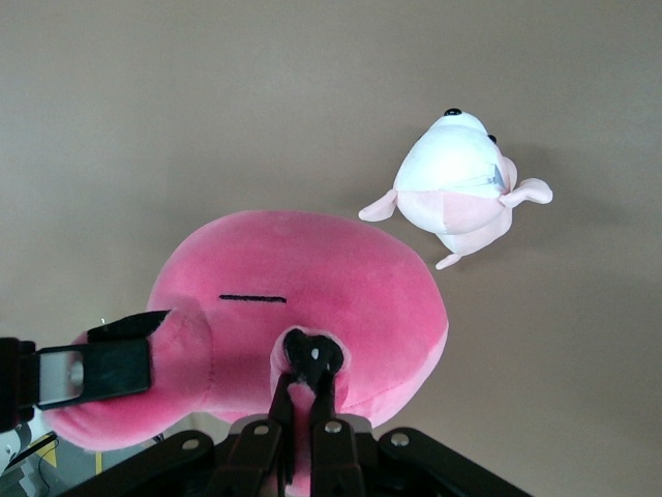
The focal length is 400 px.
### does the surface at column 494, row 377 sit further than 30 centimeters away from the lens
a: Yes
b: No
a: Yes

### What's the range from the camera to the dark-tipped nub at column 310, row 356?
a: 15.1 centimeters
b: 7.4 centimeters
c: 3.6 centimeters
a: 15.1 centimeters

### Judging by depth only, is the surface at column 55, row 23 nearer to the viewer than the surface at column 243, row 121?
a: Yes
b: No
b: No

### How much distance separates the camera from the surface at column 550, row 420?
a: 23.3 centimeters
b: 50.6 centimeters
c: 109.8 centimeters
b: 50.6 centimeters

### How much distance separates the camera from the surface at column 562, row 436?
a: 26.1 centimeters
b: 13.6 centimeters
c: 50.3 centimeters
c: 50.3 centimeters

